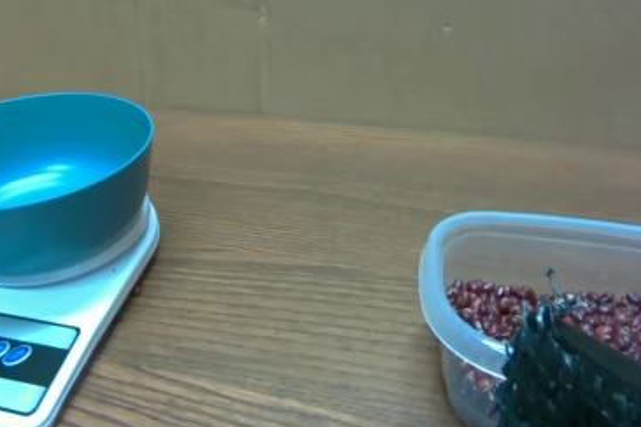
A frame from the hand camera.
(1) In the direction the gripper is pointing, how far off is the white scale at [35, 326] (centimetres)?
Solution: 18.1 cm
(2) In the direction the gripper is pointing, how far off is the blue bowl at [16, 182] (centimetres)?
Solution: 30.5 cm
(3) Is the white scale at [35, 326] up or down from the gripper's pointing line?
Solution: down
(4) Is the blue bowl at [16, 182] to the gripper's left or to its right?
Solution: left
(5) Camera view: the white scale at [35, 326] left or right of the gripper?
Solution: left
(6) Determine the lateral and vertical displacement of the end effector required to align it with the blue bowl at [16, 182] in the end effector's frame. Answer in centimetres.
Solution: left: 17.2 cm and down: 14.5 cm
